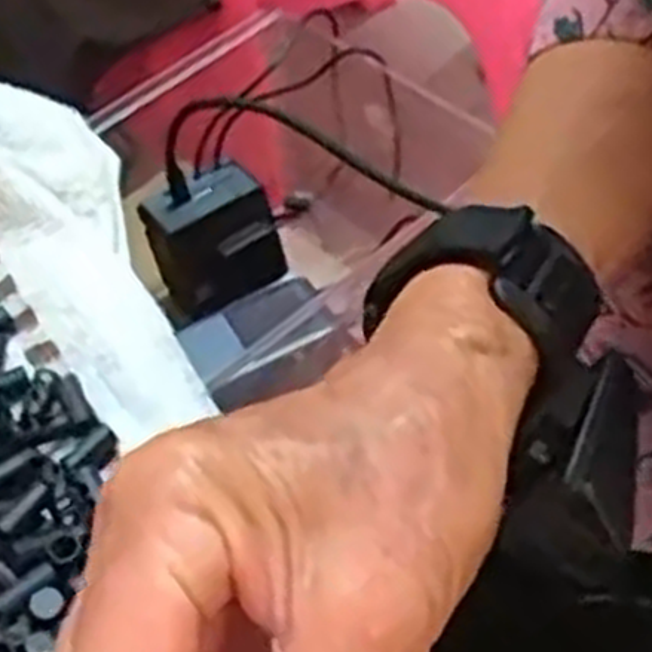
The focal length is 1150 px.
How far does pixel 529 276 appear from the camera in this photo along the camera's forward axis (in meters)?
0.292

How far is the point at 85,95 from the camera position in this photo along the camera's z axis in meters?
0.778

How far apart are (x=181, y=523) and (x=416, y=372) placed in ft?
0.211

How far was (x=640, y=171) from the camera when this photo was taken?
332mm

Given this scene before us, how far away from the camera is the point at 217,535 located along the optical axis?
223 mm

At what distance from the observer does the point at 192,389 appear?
389 mm

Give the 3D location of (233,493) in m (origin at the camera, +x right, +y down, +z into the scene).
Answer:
(-0.018, 0.033, 0.228)

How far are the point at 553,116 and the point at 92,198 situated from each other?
182 mm

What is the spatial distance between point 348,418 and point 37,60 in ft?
1.894

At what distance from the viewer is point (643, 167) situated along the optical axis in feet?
1.093

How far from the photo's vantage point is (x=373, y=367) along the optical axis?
10.14 inches

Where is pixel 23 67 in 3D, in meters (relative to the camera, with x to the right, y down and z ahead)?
(-0.201, -0.171, 0.745)

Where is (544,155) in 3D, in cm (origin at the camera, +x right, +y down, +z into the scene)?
(6.1, -4.9, 32.9)

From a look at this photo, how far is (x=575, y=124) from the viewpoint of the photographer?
0.333 meters

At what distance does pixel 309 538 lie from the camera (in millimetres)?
229

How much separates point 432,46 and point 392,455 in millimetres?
1016
